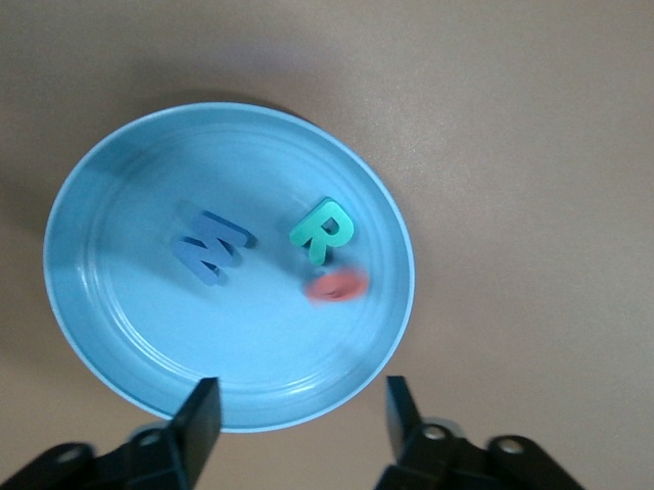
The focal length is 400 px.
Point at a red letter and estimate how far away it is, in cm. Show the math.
Location: (338, 286)
Opposite edges: (309, 285), (368, 285)
Span in pixels = 368 − 309 = 59 px
True span ≈ 3.5 cm
Depth = focal length × true span / span in pixels = 400 × 3.5 / 59 = 23.7 cm
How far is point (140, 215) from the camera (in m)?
0.216
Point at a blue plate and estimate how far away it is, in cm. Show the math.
Location: (103, 337)
Opposite edges: (47, 224), (411, 308)
Span in pixels = √((411 − 47)² + (308 − 224)²) = 374 px
True span ≈ 19.4 cm
Depth = focal length × true span / span in pixels = 400 × 19.4 / 374 = 20.7 cm
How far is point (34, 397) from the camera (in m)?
0.260
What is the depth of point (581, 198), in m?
0.235
